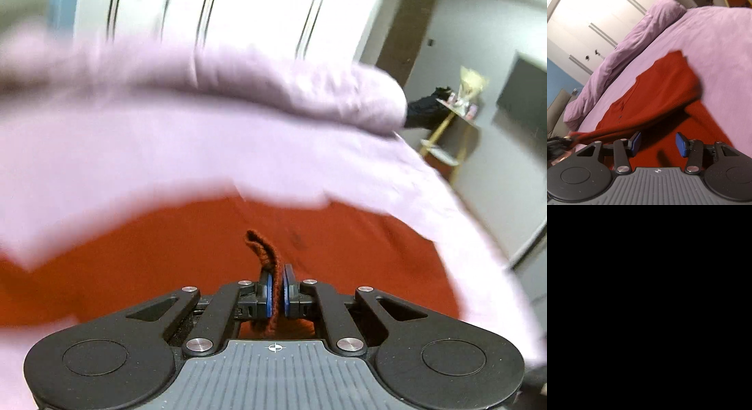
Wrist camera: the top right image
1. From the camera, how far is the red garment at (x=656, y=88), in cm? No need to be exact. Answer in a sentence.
The red garment at (x=656, y=88) appears at a camera distance of 29 centimeters.
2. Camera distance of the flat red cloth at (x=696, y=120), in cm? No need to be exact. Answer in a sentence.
The distance from the camera to the flat red cloth at (x=696, y=120) is 14 centimeters.
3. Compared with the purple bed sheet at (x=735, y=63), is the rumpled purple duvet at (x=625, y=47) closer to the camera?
no
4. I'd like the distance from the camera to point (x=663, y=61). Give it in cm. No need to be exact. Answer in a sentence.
The estimated depth of point (x=663, y=61) from the camera is 32 centimeters.
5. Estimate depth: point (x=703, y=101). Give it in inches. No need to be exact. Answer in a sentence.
In this image, the depth of point (x=703, y=101) is roughly 7 inches.
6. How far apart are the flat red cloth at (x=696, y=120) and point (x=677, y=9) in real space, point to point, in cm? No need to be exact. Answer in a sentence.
The flat red cloth at (x=696, y=120) and point (x=677, y=9) sit about 78 centimeters from each other.
